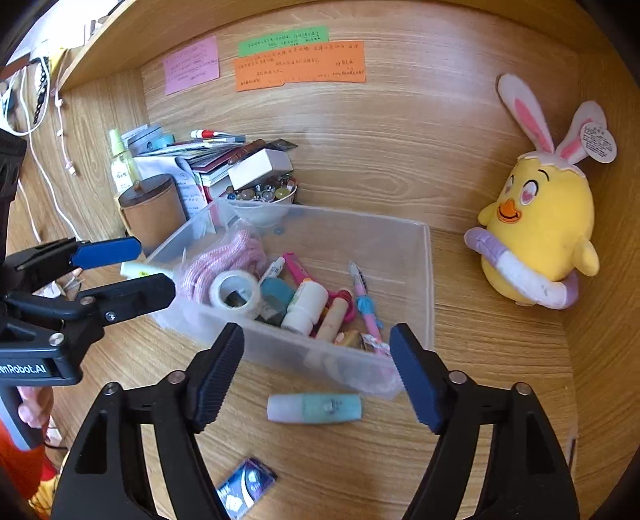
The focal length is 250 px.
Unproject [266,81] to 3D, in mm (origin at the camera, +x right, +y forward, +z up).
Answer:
(-75, 297, 281)

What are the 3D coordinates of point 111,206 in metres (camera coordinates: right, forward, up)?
(-0.427, 0.375, 0.123)

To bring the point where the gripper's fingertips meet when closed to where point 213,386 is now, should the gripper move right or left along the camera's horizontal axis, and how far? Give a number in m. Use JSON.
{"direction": "left", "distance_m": 0.038}

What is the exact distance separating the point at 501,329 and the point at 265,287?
0.845 ft

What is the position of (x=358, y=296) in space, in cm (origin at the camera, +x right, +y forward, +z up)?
(4.4, 25.0, -3.2)

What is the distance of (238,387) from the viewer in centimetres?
19.0

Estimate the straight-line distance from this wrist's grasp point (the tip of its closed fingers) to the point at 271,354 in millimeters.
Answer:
65

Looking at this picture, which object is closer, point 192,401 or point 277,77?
point 192,401

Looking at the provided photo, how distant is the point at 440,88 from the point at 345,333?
319mm

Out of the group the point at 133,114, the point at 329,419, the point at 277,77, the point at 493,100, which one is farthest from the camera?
the point at 133,114

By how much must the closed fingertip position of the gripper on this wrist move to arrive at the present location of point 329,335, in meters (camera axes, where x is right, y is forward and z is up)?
(0.011, 0.074, -0.023)

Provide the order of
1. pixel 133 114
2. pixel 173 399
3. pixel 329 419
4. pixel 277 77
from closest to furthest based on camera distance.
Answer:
pixel 173 399 → pixel 329 419 → pixel 277 77 → pixel 133 114

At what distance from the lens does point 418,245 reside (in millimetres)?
235

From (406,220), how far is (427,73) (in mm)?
207

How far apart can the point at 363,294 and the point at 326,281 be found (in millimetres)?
51

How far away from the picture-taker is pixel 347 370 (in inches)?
6.08

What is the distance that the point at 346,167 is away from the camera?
1.151 feet

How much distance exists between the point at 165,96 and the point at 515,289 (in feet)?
2.119

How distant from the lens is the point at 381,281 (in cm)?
27.8

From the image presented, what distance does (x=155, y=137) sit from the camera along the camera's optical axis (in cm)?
38.4

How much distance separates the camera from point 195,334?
0.214 m

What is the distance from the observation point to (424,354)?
0.272 ft

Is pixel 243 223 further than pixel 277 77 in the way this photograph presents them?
No

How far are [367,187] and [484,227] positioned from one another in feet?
0.646

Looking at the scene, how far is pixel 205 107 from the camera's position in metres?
0.352

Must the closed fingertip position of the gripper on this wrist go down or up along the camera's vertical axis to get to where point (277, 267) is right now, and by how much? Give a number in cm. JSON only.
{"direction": "up", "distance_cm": 3.4}

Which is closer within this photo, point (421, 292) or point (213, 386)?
point (213, 386)
